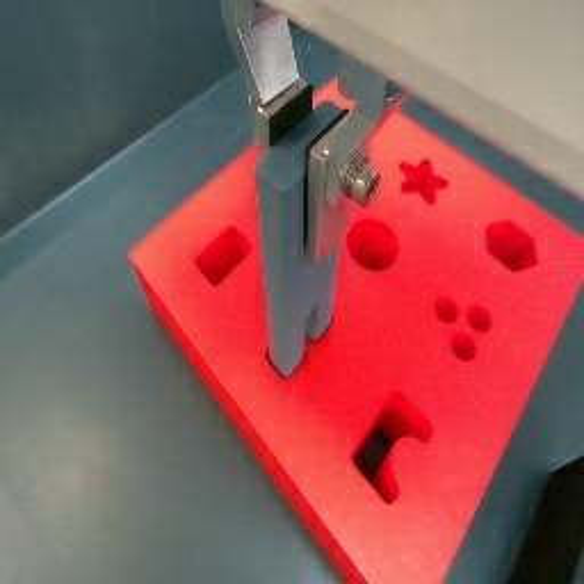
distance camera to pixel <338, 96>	31.6 cm
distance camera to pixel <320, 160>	11.6 cm
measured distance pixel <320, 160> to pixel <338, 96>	22.5 cm
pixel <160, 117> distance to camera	37.8 cm
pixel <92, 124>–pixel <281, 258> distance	28.6 cm
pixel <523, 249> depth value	25.2 cm
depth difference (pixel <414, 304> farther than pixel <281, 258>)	8.2 cm
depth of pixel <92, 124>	33.4 cm
